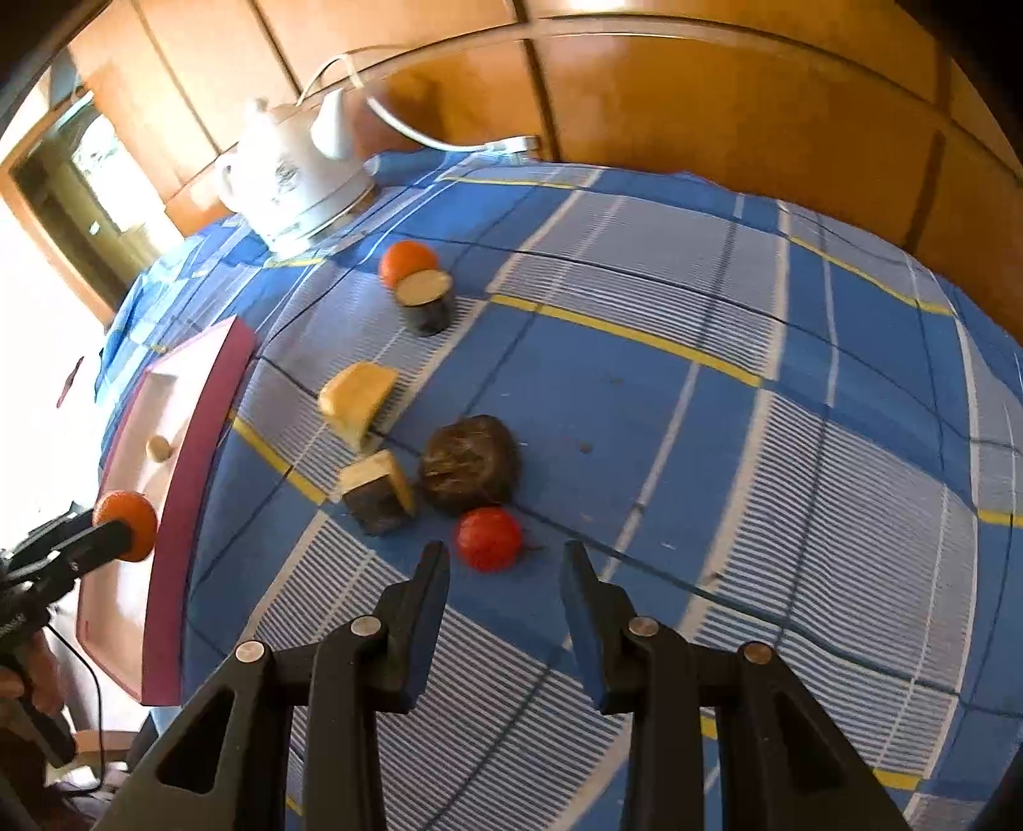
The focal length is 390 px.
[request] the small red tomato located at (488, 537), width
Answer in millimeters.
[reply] ~25 mm
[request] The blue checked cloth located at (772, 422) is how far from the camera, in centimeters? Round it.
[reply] ~15 cm
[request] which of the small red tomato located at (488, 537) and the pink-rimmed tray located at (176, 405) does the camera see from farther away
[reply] the pink-rimmed tray
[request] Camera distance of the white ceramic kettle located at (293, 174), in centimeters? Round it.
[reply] ~28 cm
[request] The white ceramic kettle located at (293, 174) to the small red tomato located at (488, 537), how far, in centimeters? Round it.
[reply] ~39 cm
